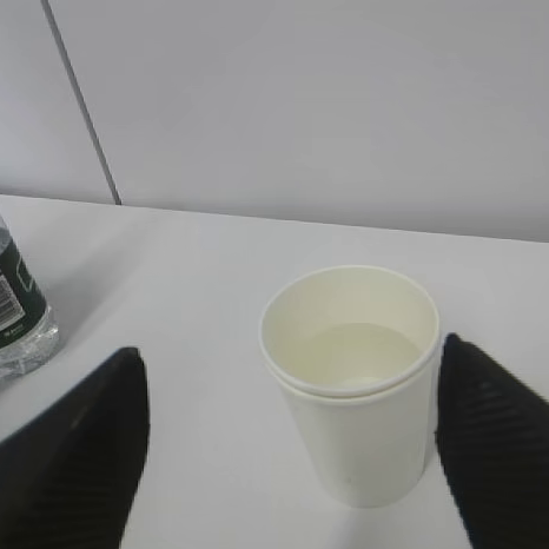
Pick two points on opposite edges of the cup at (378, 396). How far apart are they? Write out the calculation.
Real size ≈ 10.3 cm
Edges: (321, 271), (417, 480)
Size in pixels = √((417 − 321)² + (480 − 271)²) = 230 px
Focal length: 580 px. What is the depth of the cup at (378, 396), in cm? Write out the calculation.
Depth = focal length × real size ÷ size in pixels = 580 × 10.3 ÷ 230 = 26.0 cm
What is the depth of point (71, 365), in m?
0.372
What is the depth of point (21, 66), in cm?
50.7
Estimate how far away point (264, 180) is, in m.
0.478
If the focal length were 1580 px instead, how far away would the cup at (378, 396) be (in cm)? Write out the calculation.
Depth = focal length × real size ÷ size in pixels = 1580 × 10.3 ÷ 230 = 70.8 cm
